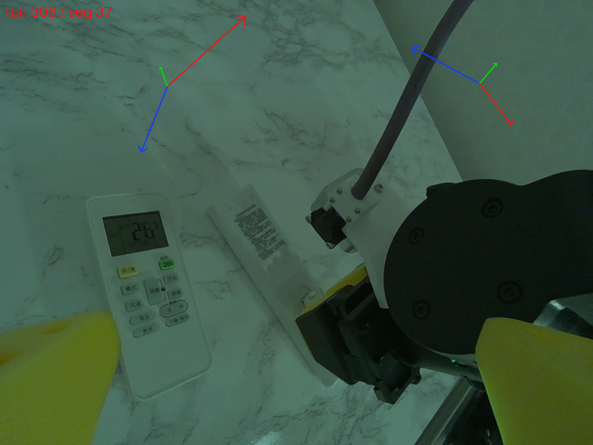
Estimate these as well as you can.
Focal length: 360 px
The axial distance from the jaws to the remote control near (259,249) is 17.8cm.
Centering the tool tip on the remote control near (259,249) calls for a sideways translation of 3.3cm to the left.
